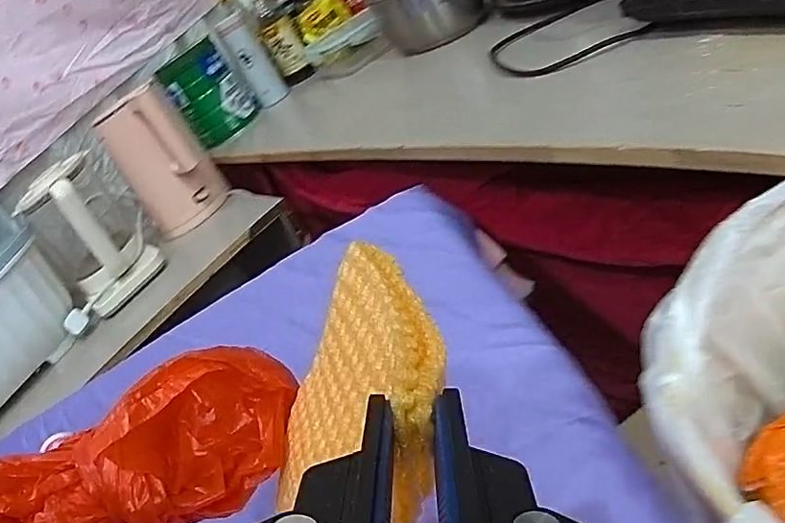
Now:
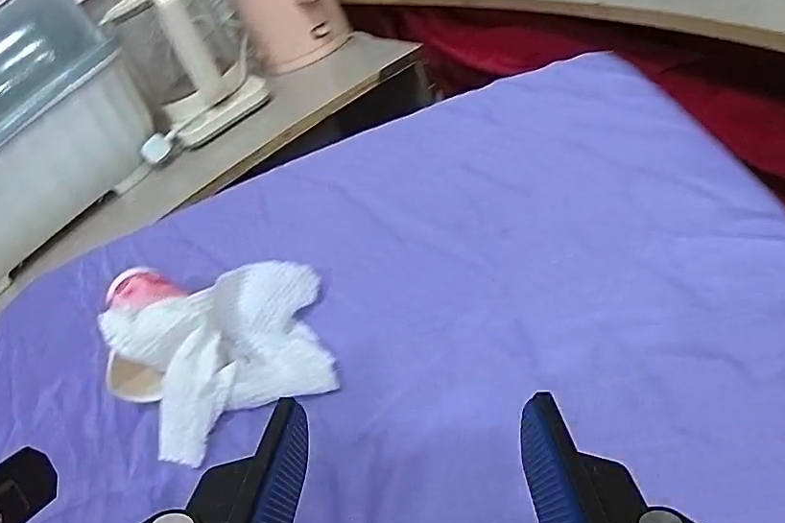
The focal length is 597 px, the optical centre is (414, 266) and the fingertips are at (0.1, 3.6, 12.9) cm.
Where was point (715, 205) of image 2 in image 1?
[476, 324]
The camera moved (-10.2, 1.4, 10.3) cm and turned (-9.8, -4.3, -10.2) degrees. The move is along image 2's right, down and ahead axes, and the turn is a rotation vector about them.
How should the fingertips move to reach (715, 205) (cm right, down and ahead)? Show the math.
Match in image 1: (476, 324)
Lens distortion: too large to triangulate
Depth by eye ≈ 30.9 cm
Right of the camera ≈ 17.2 cm
Down from the camera ≈ -3.5 cm
Offset = (right, down, depth) - fingertips = (17.2, -3.5, 30.9) - (0.1, 3.6, 12.9) = (17.1, -7.1, 18.0) cm
Would the fingertips close on that exact spot? no
